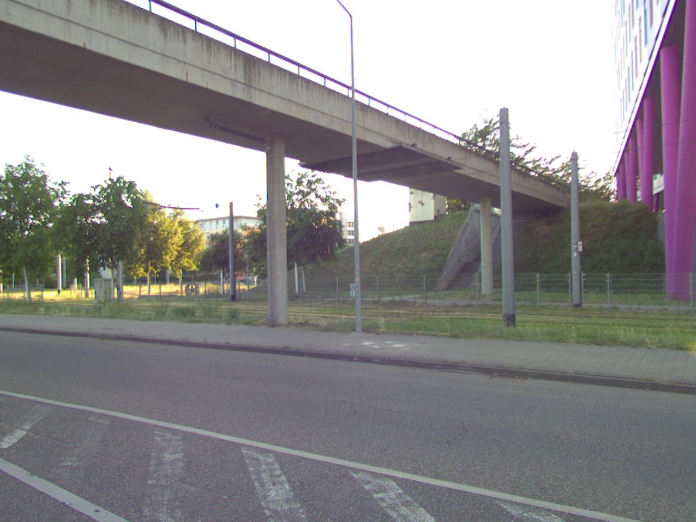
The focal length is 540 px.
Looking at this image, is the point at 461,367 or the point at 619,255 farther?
the point at 619,255

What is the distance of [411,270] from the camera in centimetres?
4060

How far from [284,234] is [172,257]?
4022 centimetres

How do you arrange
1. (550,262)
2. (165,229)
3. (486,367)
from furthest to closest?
(165,229) → (550,262) → (486,367)

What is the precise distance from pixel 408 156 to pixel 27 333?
14.6 meters

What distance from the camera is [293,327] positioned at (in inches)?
630

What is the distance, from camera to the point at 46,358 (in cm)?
1054

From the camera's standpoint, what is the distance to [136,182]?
22.9 m

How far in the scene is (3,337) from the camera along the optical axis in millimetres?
14792

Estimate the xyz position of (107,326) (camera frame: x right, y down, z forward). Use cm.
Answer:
(-801, 213, 1738)

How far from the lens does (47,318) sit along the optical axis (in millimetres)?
20773

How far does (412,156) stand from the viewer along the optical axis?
835 inches

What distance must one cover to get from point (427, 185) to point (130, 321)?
1597 centimetres

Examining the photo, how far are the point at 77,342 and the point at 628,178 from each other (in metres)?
47.8

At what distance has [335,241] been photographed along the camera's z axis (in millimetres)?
33358

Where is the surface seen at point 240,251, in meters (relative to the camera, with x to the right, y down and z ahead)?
(-8.19, -0.72, 40.67)

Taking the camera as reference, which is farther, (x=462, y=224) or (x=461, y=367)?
(x=462, y=224)

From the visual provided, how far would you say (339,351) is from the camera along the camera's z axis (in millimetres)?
11328

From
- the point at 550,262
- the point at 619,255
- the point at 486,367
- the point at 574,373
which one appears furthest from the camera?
the point at 550,262

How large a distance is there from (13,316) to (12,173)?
7.85 meters

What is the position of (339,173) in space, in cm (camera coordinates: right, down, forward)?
(-41, -370, 2391)

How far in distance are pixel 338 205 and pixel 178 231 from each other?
2409 cm
